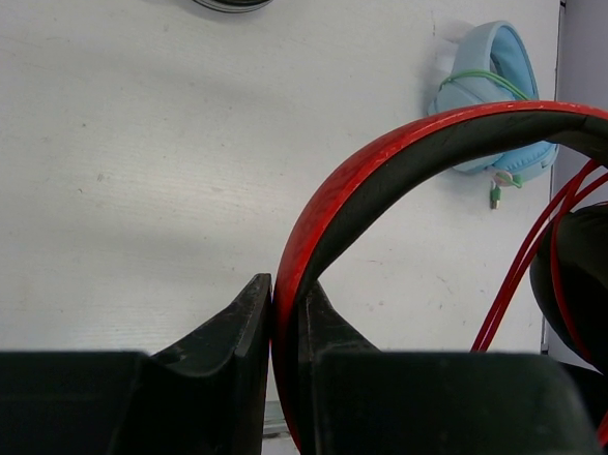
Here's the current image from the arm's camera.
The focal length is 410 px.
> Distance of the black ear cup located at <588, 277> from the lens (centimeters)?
Approximately 15.3 cm
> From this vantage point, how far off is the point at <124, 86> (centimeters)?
Approximately 35.7 cm
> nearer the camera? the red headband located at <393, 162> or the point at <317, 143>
The red headband located at <393, 162>
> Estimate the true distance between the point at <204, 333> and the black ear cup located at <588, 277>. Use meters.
Approximately 0.146 m
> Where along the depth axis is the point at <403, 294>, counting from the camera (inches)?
Approximately 19.7 in
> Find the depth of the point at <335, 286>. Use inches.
Approximately 17.9 in
